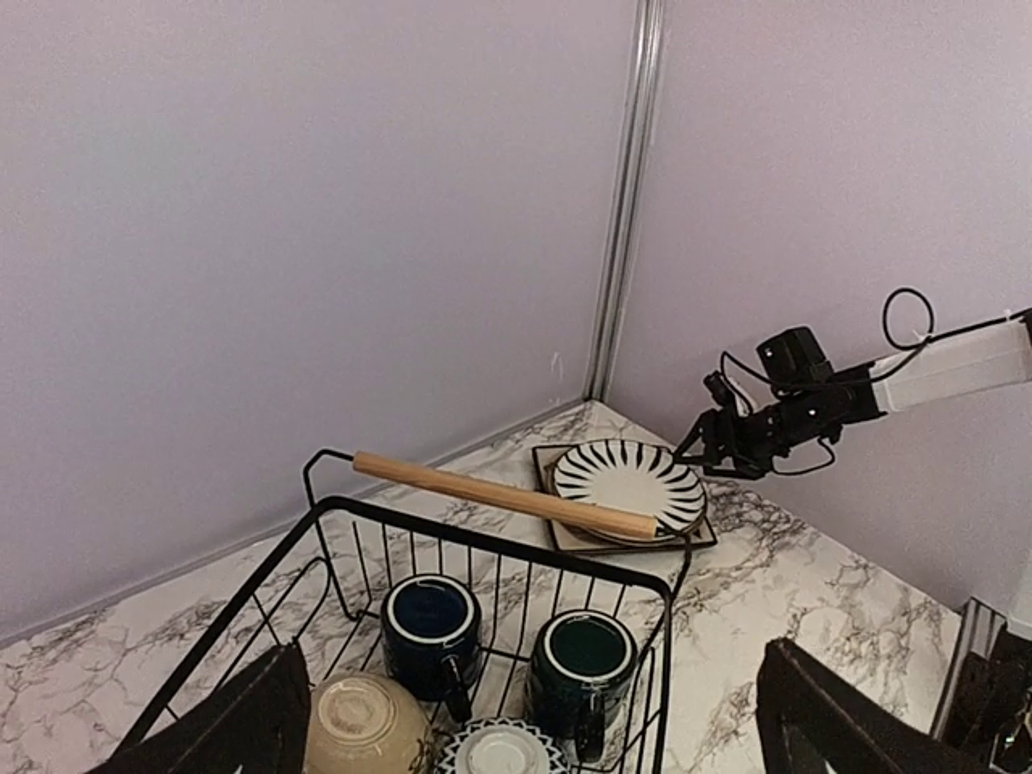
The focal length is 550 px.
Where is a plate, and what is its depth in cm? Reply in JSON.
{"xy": [618, 474], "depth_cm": 72.4}
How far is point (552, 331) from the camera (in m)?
0.846
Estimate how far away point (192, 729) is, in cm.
6.0
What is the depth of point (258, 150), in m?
0.427
